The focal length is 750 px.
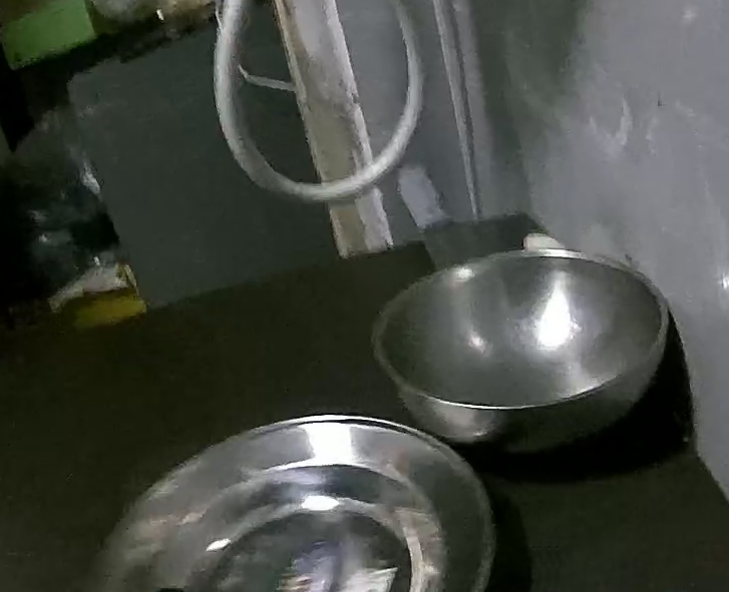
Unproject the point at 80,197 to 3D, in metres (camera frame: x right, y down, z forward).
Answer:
(-0.665, -0.247, 1.653)

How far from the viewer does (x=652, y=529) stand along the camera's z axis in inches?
10.02

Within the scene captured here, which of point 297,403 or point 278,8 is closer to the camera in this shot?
point 297,403

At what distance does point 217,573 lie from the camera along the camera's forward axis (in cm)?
28.5

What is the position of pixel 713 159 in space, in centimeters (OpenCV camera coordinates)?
(11.3, -4.9, 22.4)

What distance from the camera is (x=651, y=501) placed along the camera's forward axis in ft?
0.88

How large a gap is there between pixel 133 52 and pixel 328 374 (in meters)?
0.85

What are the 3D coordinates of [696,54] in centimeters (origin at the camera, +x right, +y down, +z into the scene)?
(10.4, -8.2, 21.6)

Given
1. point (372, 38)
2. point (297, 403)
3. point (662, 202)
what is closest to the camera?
point (662, 202)

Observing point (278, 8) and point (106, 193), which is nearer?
point (278, 8)

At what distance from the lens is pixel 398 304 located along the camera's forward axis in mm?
343

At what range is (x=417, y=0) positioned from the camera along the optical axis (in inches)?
24.82

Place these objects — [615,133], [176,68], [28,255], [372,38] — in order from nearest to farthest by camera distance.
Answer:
[615,133]
[372,38]
[176,68]
[28,255]

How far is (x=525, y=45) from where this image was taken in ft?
1.36

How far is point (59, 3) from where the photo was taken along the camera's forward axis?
1667mm

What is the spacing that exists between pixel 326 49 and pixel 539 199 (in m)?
0.33

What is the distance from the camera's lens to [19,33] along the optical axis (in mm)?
1682

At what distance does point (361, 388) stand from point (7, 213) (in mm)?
1571

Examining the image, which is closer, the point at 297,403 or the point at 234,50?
the point at 297,403

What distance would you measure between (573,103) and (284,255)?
0.87 m

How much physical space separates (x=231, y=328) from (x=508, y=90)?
0.799 ft

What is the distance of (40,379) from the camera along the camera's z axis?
484 mm

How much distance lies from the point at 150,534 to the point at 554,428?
169 mm
